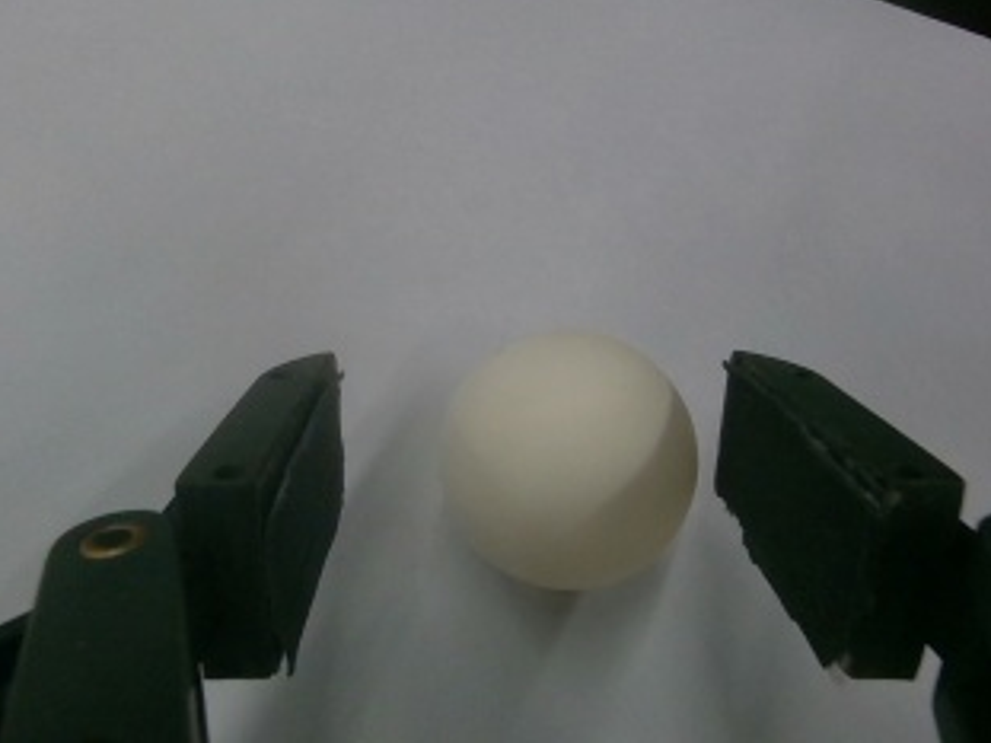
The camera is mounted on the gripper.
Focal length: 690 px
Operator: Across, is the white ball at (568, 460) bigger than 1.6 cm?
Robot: Yes.
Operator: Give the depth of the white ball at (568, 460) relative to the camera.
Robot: Approx. 8.1 cm.
